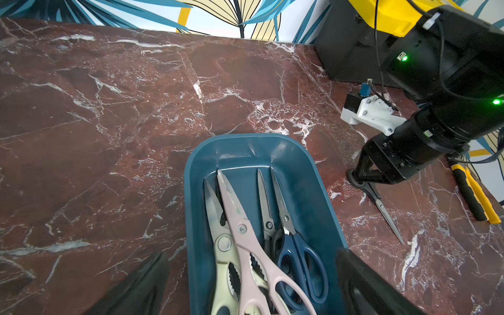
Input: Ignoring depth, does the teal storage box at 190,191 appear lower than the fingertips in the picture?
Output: No
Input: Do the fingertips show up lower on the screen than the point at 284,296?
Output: No
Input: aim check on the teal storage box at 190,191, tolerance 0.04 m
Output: No
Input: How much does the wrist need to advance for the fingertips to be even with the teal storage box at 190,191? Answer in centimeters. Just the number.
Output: 8.6
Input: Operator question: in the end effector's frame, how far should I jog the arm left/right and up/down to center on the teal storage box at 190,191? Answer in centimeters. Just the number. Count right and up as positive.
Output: [-6.3, -2.5]
